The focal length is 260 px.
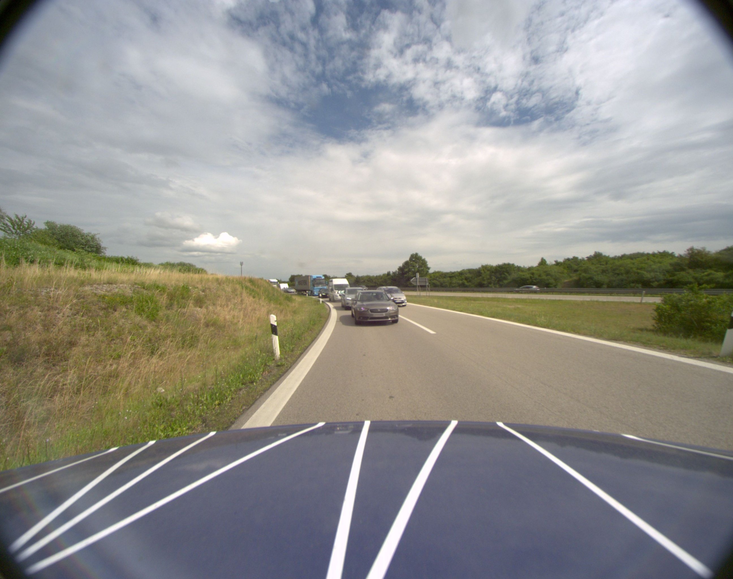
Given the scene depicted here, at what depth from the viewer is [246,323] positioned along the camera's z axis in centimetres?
1249

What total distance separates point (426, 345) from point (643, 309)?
885 inches

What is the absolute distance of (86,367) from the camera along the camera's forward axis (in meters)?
5.23

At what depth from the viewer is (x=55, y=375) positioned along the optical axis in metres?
4.84

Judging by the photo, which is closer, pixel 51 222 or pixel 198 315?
pixel 198 315

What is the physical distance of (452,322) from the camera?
11516 millimetres

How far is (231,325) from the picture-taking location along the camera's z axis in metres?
11.2

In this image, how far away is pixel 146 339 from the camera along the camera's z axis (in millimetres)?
7013

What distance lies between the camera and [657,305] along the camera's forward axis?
504 inches

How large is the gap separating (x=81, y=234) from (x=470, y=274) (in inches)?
3465

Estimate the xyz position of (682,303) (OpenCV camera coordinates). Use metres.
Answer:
(13.49, 0.48, 11.03)

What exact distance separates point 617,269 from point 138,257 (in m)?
76.9

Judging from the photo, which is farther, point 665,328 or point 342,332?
point 665,328

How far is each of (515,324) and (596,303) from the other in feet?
59.8

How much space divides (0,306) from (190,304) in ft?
17.1

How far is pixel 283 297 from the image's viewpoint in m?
28.4

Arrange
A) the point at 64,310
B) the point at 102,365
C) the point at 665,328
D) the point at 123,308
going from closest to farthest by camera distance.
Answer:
the point at 102,365 < the point at 64,310 < the point at 123,308 < the point at 665,328

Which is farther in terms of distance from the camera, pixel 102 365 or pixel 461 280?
pixel 461 280

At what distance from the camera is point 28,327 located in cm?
527

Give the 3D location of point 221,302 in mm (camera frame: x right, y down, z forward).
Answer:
(-7442, 524, 13028)

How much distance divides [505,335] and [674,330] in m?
9.80

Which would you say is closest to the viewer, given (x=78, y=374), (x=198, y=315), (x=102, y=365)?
(x=78, y=374)

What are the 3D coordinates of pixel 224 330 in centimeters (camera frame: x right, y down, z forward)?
(-588, 154, 1052)
